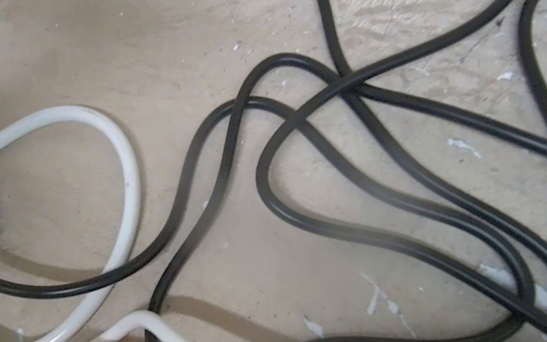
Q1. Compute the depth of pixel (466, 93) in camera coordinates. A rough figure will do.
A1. 19 cm.

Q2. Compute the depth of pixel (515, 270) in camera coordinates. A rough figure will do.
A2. 16 cm.

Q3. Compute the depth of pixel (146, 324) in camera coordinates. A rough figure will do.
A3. 15 cm.

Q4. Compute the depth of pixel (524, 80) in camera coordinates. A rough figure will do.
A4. 19 cm.

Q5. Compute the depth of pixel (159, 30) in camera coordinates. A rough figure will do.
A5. 23 cm.

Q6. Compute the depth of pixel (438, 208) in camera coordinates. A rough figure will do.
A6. 17 cm.

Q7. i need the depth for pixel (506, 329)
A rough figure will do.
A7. 15 cm.

